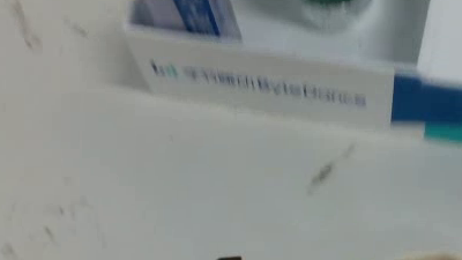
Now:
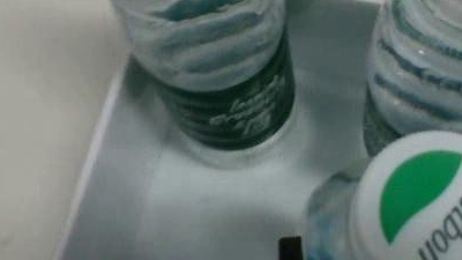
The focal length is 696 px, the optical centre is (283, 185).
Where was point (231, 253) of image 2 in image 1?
[250, 7]
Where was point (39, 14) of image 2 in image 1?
out of view
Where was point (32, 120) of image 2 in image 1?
out of view
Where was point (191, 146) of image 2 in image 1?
out of view
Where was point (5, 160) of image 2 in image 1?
out of view
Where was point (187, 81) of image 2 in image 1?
out of view
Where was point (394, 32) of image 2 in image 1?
out of view
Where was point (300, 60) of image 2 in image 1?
out of view
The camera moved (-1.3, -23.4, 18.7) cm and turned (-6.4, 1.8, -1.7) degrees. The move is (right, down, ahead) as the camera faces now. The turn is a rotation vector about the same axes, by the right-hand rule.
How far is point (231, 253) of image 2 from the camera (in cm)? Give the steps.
Match in image 1: (250, 7)
Lens distortion: small
Corrected for the turn = (250, 7) rotated by (6.4, -1.8, 1.7) degrees = (233, -80)
Disparity in y = -80 - 253 = -333 px
Pixels from centre = -80 - 185 = -265 px
Depth = (focal length × move down - pixels from centre × move ahead) / disparity = (696 × (-23.4) - (-265) × 18.7) / (-333) = (-16286.4 - (-4955.5)) / (-333) = -11330.9 / (-333) = 34.0 cm
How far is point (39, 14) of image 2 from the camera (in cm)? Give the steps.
Match in image 1: out of view, so can't triangulate
Estimated depth ≈ 39.0 cm
